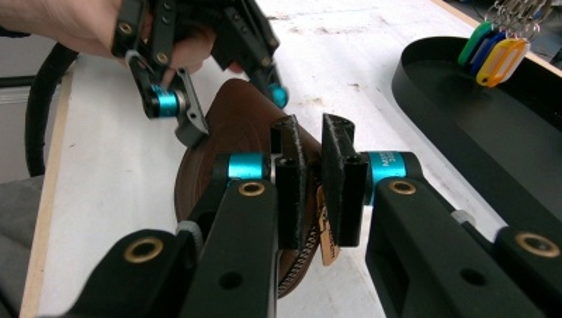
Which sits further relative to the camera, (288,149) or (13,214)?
(13,214)

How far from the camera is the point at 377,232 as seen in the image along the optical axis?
3.07 inches

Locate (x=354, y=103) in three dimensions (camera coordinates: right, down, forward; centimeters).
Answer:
(7.0, -5.2, 28.6)

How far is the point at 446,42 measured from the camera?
0.333 metres

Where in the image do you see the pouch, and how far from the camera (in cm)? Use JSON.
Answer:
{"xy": [233, 117], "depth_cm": 14.5}

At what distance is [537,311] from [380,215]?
0.034m

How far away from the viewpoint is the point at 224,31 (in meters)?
0.208

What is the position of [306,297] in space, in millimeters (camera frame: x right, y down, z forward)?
(14, 75, 165)

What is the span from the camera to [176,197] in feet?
0.604

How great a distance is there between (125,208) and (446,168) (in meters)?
0.233

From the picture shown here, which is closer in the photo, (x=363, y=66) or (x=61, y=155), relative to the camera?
(x=61, y=155)

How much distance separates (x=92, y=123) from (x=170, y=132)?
64 mm

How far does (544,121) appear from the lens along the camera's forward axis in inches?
11.31

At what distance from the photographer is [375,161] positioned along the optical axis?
8.7 cm

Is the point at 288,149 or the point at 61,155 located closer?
the point at 288,149

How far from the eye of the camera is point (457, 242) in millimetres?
55

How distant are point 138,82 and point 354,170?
0.131m

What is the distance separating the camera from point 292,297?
164 millimetres
